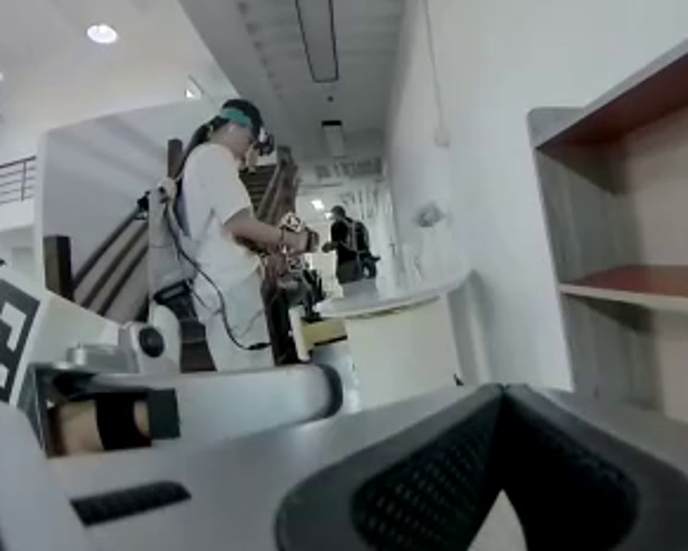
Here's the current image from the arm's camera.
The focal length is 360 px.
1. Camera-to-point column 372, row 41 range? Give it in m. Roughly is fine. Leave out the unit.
2.6
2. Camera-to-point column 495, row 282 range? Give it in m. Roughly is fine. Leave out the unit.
1.1
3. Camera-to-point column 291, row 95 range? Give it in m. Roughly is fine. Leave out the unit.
3.5
